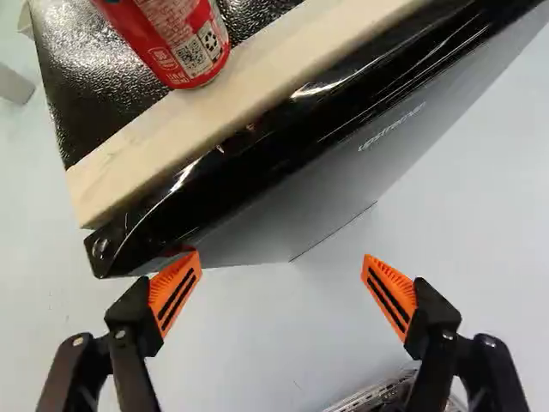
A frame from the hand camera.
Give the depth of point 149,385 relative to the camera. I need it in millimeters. 82 mm.
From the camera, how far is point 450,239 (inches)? Its depth is about 31.4 in.
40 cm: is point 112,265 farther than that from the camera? no
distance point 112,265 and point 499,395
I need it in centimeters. Around 22.2 cm.
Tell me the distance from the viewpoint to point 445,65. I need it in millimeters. 146 mm or so.
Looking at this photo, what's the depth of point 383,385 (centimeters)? I'd say 67.3 cm.
